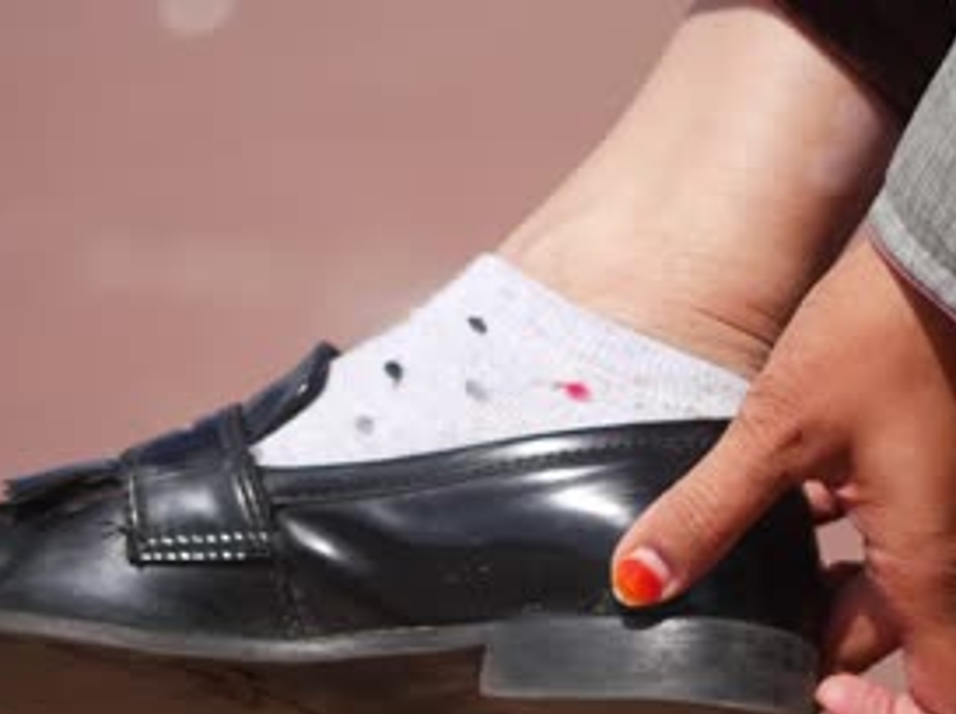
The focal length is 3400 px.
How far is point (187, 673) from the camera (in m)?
0.864
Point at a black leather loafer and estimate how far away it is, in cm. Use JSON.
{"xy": [334, 600], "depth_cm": 86.5}
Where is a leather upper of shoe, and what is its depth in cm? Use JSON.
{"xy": [330, 537], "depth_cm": 86.8}
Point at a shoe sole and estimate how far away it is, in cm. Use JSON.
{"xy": [348, 684], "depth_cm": 86.2}
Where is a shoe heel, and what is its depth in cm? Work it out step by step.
Position in the image: (653, 687)
Edges: (481, 677), (810, 698)
Apparent size = √((810 − 481)² + (698 − 677)²) = 330 px
Actual size ≈ 8.0 cm
Distance from the camera = focal length × actual size ÷ apparent size = 3400 × 8.0 ÷ 330 = 82.4 cm
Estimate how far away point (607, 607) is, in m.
0.841
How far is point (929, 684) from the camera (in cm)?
80.7
